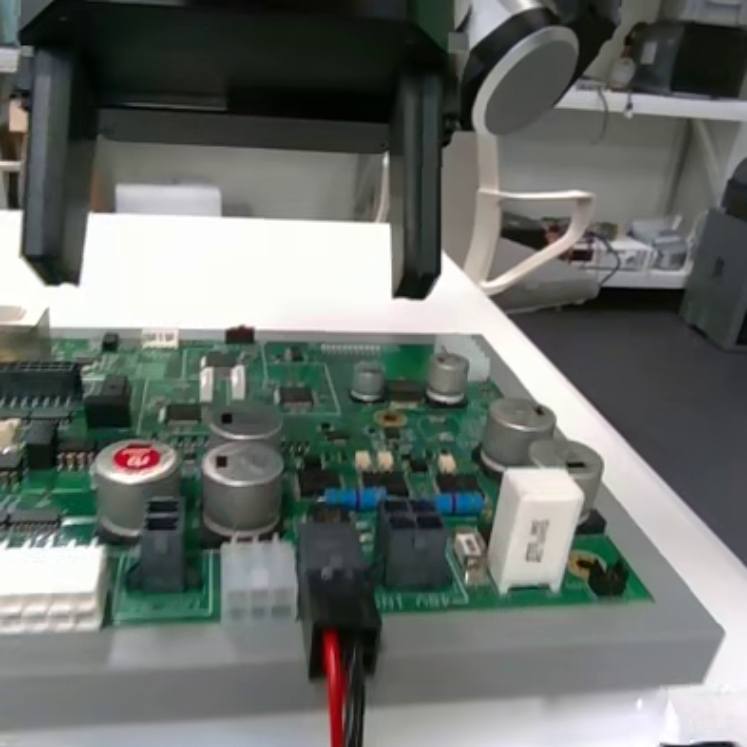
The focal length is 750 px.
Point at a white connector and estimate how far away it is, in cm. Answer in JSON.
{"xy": [249, 578], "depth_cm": 14.1}
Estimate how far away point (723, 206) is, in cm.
299.9
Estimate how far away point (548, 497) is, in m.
0.147
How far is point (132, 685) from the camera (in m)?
0.135
